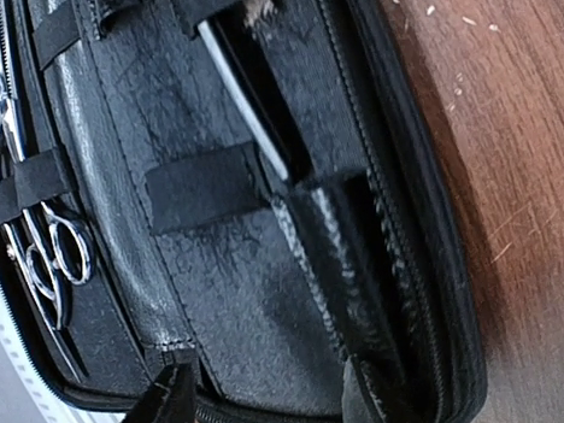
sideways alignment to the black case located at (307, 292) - 1.1 cm to the right
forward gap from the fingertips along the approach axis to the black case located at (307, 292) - 2.0 cm
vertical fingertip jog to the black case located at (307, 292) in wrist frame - 1.3 cm up
